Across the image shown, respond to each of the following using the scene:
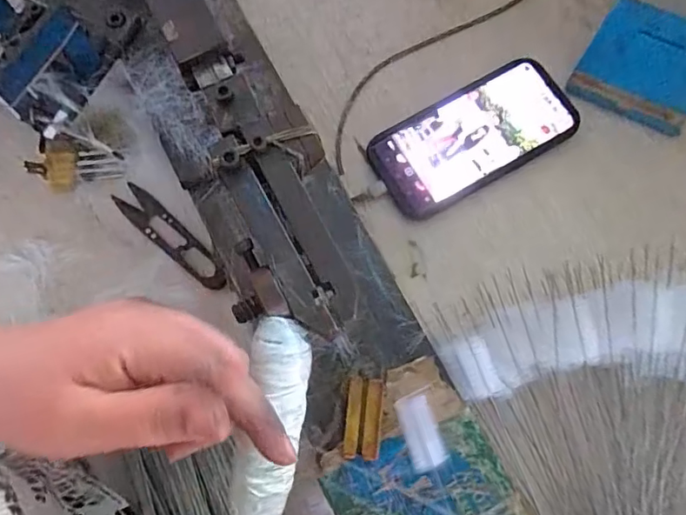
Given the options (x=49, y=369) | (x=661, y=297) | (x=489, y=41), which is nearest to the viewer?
(x=49, y=369)

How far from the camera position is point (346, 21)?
473mm

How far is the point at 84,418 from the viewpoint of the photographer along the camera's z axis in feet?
0.62

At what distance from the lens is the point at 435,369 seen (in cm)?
34.9

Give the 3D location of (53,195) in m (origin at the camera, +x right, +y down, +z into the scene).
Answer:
(-0.236, -0.051, 0.429)

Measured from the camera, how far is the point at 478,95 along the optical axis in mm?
443

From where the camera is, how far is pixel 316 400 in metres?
0.35

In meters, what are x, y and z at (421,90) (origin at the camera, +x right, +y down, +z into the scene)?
(0.067, -0.143, 0.449)

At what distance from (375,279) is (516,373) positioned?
0.378ft

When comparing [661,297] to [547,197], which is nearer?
[661,297]

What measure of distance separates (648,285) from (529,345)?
82 millimetres

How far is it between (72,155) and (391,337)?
0.30 metres

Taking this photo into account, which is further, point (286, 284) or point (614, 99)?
point (614, 99)

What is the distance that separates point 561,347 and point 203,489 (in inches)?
9.96

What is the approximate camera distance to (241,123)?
0.904 ft

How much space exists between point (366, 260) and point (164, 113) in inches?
7.24

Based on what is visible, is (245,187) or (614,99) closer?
(245,187)

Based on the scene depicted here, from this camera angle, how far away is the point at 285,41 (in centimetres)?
47.2

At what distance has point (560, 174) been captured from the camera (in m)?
0.43

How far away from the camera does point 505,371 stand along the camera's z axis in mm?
359

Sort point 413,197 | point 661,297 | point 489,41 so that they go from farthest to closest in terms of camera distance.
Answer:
1. point 489,41
2. point 413,197
3. point 661,297

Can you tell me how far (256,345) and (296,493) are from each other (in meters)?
0.17

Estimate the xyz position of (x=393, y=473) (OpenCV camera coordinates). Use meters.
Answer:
(0.032, 0.137, 0.333)
